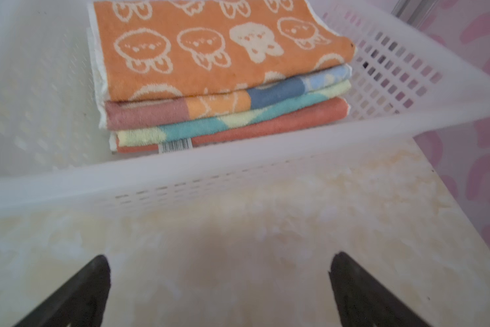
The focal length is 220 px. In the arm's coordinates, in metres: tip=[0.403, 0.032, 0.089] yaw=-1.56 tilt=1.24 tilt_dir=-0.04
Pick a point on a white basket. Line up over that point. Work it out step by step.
White basket: at (6, 150)
Going straight down, the gripper lands at: (202, 303)
Gap right in the picture ≈ -0.100 m
Gap up in the picture ≈ 0.040 m
Picture right, in the arm's axes = (cos(yaw), sin(yaw)) = (cos(-1.56), sin(-1.56)) = (0.011, -1.000)
Picture up, in the arm's axes = (-sin(yaw), cos(yaw)) = (1.000, 0.011)
Move = gap right × picture right + gap up × picture up = -0.100 × (0.011, -1.000) + 0.040 × (1.000, 0.011) = (0.039, 0.100) m
New position = tip + move = (0.403, 0.032) + (0.039, 0.100) = (0.442, 0.132) m
Length of the move = √(0.039² + 0.100²) = 0.107 m
Lined up to begin with (within 0.02 m)? 0.107 ≥ 0.02, so no
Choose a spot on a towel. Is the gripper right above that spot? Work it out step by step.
Towel: at (173, 49)
Going straight down, the gripper lands at: (202, 303)
Gap right in the picture ≈ -0.040 m
Gap up in the picture ≈ 0.177 m
Picture right, in the arm's axes = (cos(yaw), sin(yaw)) = (cos(-1.56), sin(-1.56)) = (0.011, -1.000)
Picture up, in the arm's axes = (-sin(yaw), cos(yaw)) = (1.000, 0.011)
Move = gap right × picture right + gap up × picture up = -0.040 × (0.011, -1.000) + 0.177 × (1.000, 0.011) = (0.177, 0.042) m
New position = tip + move = (0.403, 0.032) + (0.177, 0.042) = (0.580, 0.074) m
Length of the move = √(0.177² + 0.042²) = 0.182 m
Lined up (within 0.02 m)? 0.182 ≥ 0.02, so no
